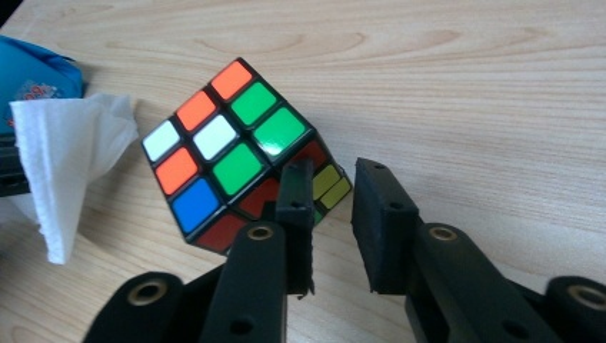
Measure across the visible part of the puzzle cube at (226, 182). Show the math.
Actual span ≈ 4.8 cm
Edge pixels: (177, 224), (303, 118)
Span in the image = sqrt((303 - 177)^2 + (224 - 118)^2) = 165 px
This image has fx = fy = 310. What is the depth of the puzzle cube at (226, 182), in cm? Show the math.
Depth = focal length * actual span / span in the image = 310 * 4.8 / 165 = 9.0 cm
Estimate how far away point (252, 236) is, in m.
0.068
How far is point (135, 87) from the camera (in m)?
0.249
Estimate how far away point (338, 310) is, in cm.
12.7
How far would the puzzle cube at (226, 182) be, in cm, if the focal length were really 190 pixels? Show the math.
Depth = focal length * actual span / span in the image = 190 * 4.8 / 165 = 5.5 cm
